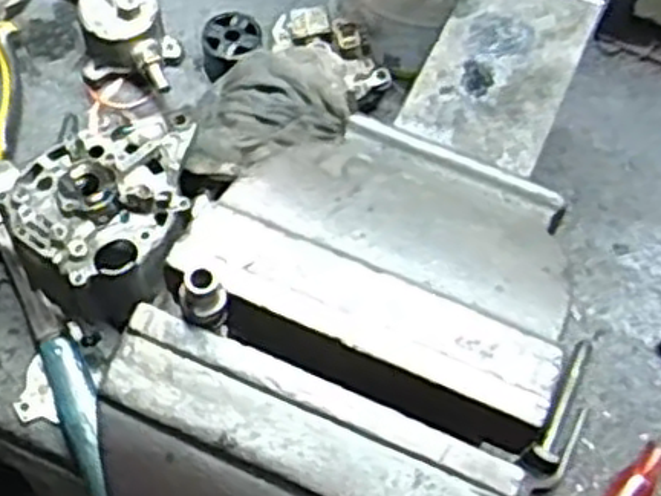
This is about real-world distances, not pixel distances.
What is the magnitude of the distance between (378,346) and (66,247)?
0.995 feet

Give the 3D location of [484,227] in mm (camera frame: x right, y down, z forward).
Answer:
(84, -11, 527)

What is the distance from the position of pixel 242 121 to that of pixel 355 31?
0.438 ft

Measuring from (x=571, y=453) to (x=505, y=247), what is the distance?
268mm

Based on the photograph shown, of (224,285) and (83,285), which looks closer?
(224,285)

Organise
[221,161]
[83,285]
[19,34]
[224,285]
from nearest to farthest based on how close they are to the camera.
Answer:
[224,285], [83,285], [221,161], [19,34]

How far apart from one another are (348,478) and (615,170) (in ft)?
1.727

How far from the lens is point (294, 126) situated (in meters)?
0.811

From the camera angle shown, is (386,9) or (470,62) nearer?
(470,62)

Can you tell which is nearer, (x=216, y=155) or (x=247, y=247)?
(x=247, y=247)

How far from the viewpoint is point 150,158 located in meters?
0.725

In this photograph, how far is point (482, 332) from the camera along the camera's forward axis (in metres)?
0.465

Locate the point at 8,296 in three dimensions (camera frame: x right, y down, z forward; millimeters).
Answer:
(-258, 39, 760)

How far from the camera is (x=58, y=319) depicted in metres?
0.731

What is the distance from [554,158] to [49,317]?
0.455 meters

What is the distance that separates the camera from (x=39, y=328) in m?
0.729

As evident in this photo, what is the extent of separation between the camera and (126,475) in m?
0.443

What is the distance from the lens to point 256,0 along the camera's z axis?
3.050 ft

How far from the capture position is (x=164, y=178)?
72.2 cm

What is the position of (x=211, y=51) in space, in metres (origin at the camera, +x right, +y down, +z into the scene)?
(-0.103, -0.170, 0.843)

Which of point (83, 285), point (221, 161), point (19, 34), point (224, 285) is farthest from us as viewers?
point (19, 34)

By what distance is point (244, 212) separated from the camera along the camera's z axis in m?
0.499

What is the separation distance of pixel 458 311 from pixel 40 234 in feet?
1.119
